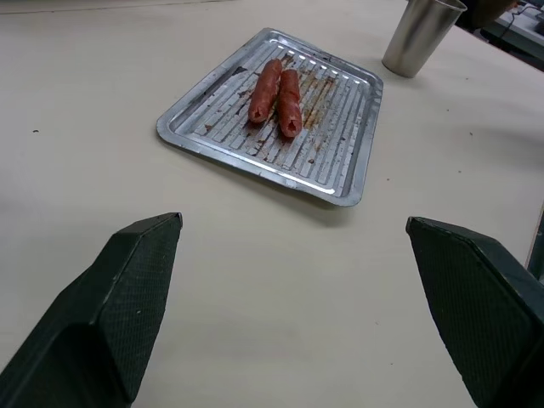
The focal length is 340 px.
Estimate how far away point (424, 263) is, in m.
0.090
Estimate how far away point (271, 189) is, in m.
0.212
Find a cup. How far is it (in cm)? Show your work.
Position in the image: (427, 20)
Endpoints: (402, 18), (437, 45)
Apparent span = sqrt((437 - 402)^2 + (45 - 18)^2) = 44 px
Physical span ≈ 5.3 cm
Depth = focal length * physical span / apparent span = 340 * 5.3 / 44 = 41.0 cm
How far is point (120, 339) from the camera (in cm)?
6.3
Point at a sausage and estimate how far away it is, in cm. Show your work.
Position in the image: (265, 93)
Endpoints: (255, 87), (276, 94)
Apparent span = sqrt((276 - 255)^2 + (94 - 87)^2) = 22 px
Physical span ≈ 1.8 cm
Depth = focal length * physical span / apparent span = 340 * 1.8 / 22 = 27.8 cm
